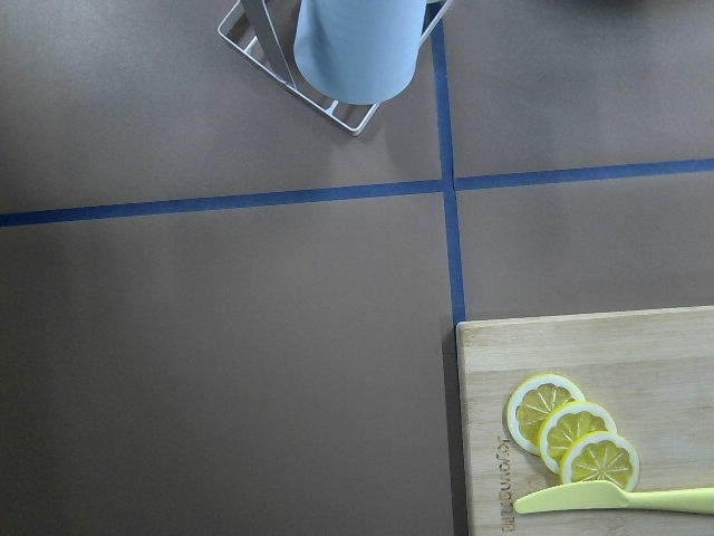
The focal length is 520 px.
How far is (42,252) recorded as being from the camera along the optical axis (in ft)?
1.33

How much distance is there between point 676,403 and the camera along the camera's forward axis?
380mm

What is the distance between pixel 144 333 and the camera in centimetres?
40.2

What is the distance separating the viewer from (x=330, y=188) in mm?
402

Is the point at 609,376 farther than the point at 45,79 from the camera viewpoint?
No

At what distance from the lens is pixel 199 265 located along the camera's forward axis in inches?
15.83

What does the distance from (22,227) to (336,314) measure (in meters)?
0.26

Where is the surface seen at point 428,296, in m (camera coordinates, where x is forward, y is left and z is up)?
(0.399, -0.055, -0.020)

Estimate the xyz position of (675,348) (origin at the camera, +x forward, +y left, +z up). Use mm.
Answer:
(380, -234, -57)

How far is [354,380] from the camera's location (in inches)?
15.68

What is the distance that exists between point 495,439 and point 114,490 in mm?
293

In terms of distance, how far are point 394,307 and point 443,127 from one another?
144mm

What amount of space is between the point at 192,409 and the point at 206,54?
27.6cm

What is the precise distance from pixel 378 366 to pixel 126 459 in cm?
20.7

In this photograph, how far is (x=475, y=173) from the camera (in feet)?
1.31

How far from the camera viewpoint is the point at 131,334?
1.318 ft

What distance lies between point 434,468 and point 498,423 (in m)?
0.06

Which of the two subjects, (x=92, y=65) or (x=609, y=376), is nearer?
(x=609, y=376)

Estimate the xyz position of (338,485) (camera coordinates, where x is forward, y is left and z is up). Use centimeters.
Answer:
(39.7, 1.4, -16.4)

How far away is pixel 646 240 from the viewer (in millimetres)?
397
